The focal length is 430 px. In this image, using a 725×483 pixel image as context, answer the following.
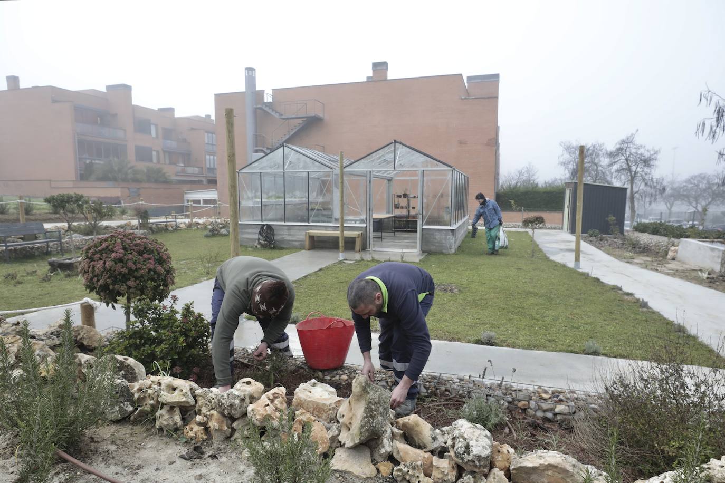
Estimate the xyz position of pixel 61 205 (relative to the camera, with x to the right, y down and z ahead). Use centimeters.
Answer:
(-834, -100, 1200)

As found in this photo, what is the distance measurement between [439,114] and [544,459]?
3072 cm

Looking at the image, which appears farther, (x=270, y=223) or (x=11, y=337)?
(x=270, y=223)

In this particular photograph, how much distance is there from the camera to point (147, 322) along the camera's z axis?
3982 millimetres

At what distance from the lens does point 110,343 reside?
3.88 m

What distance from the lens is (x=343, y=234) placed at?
39.8 ft

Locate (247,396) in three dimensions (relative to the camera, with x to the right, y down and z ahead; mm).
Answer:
(-751, 1013, 2818)

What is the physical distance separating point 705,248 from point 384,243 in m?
8.69

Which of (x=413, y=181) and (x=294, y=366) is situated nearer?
(x=294, y=366)

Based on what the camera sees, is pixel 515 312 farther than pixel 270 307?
Yes

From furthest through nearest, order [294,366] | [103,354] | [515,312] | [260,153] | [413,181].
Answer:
1. [260,153]
2. [413,181]
3. [515,312]
4. [294,366]
5. [103,354]

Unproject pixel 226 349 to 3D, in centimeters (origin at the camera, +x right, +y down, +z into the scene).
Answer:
(-99, 79, 315)

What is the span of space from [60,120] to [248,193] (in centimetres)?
3436

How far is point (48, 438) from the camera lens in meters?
2.14

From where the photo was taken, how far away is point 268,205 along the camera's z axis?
14688mm

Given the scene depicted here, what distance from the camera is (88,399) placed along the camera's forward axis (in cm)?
253

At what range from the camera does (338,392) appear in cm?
358

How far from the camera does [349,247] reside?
548 inches

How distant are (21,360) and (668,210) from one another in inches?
2199

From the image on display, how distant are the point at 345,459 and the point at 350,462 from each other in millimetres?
37

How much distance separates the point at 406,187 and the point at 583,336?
14276mm

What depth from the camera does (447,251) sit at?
13156 mm

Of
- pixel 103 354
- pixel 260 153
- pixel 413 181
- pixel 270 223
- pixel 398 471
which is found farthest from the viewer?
pixel 260 153
